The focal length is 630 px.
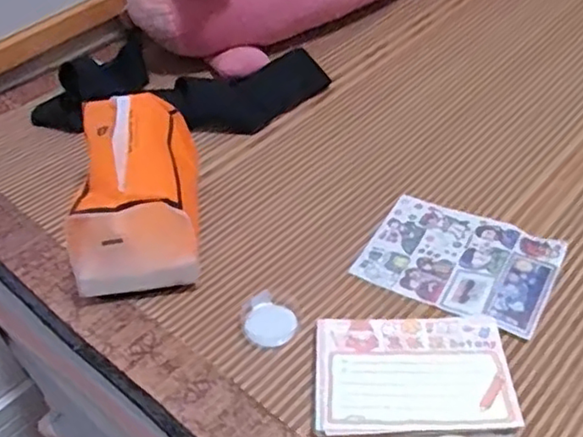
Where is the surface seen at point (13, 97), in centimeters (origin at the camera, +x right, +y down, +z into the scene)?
(-32.0, -13.9, 72.1)

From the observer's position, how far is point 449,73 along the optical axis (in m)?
0.701

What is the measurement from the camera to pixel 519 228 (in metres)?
0.503

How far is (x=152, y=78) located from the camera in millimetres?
710

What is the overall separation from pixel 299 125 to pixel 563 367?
0.342 m

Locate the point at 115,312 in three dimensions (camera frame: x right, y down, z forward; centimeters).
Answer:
(-13.2, 7.1, 46.9)

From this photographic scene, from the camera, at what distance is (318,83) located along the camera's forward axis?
678 mm

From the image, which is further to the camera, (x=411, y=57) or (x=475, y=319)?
(x=411, y=57)

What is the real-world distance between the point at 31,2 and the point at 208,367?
0.914 meters

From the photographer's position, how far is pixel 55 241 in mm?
526

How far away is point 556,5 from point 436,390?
1.892ft

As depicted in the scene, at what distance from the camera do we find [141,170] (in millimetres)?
446

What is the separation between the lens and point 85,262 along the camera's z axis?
0.450 meters

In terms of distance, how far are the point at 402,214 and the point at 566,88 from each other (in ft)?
0.862

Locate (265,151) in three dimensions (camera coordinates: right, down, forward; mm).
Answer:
(-26, -67, 621)

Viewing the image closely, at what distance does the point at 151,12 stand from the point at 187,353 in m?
0.403

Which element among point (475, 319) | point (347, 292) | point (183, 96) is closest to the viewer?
point (475, 319)

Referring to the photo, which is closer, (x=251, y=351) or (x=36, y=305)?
(x=251, y=351)

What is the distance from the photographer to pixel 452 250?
1.623 feet

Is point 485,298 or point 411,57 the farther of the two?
point 411,57

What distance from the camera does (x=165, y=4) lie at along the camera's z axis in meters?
0.671

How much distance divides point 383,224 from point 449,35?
331 mm

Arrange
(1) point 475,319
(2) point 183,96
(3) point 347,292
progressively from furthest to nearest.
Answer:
(2) point 183,96
(3) point 347,292
(1) point 475,319
